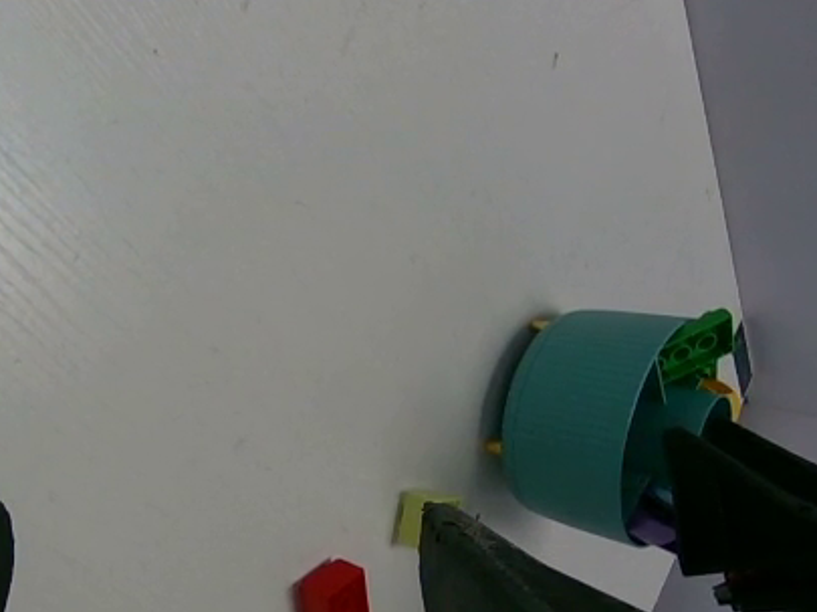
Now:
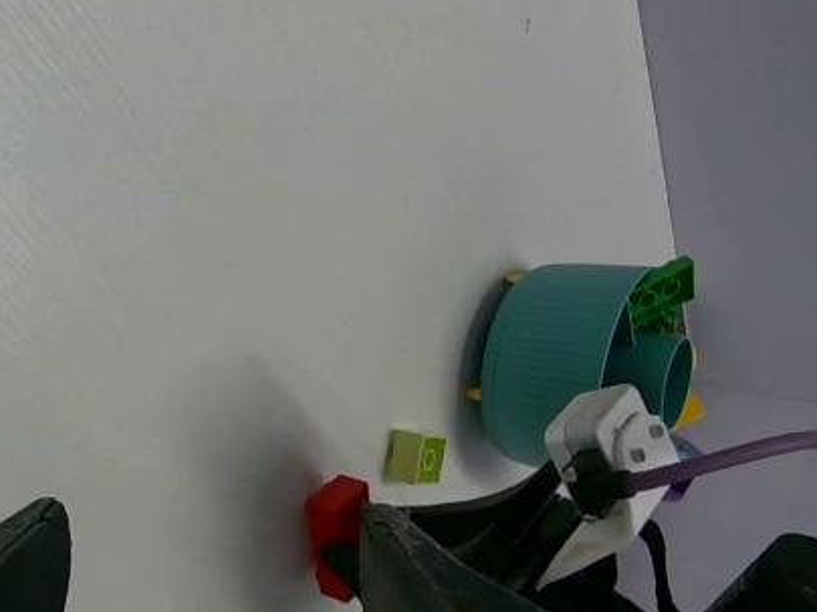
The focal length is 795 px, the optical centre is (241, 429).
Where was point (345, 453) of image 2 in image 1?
[346, 524]
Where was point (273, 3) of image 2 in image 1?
[255, 78]
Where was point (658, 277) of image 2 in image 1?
[693, 331]
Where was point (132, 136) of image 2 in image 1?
[99, 234]
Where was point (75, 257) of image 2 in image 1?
[41, 361]
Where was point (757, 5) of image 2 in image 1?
out of view
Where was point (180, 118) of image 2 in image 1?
[153, 209]
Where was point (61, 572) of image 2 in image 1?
on the gripper
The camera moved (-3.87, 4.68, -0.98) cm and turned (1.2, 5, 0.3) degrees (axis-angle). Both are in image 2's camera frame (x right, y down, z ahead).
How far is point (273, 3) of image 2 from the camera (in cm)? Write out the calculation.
In image 1: (255, 78)
Lens distortion: small
Corrected for the turn = (255, 78) rotated by (-1.2, -5, -0.3) degrees = (184, 97)
Shift in y = 97 - 3 = 94 px
Pixels from centre = 97 - 429 = -332 px
Depth = (focal length * move down - pixels from centre * move ahead) / shift = (795 * 4.68 - (-332) * (-0.98)) / 94 = (3720.6 - 325.36) / 94 = 3395.24 / 94 = 36.1 cm
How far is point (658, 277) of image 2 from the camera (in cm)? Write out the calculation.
In image 1: (693, 331)
Lens distortion: small
Corrected for the turn = (693, 331) rotated by (-1.2, -5, -0.3) degrees = (604, 350)
Shift in y = 350 - 277 = 73 px
Pixels from centre = 350 - 429 = -79 px
Depth = (focal length * move down - pixels from centre * move ahead) / shift = (795 * 4.68 - (-79) * (-0.98)) / 73 = (3720.6 - 77.42) / 73 = 3643.18 / 73 = 49.9 cm
